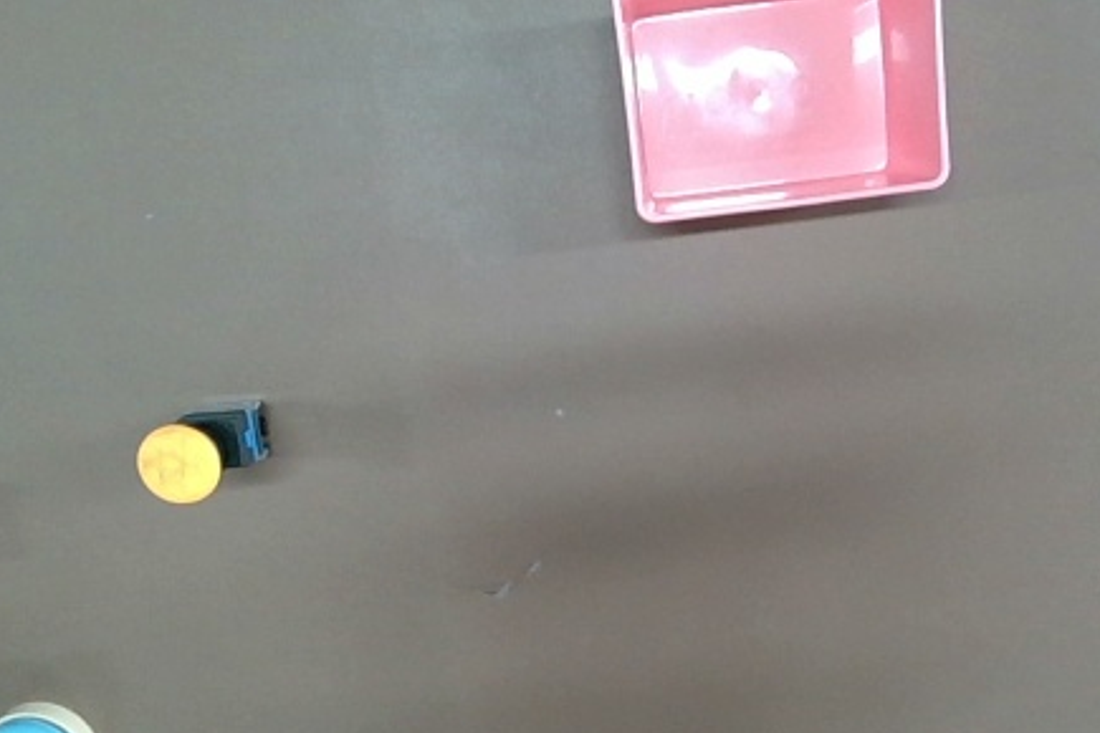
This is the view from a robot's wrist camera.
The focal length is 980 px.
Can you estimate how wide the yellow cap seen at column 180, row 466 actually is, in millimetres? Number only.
39
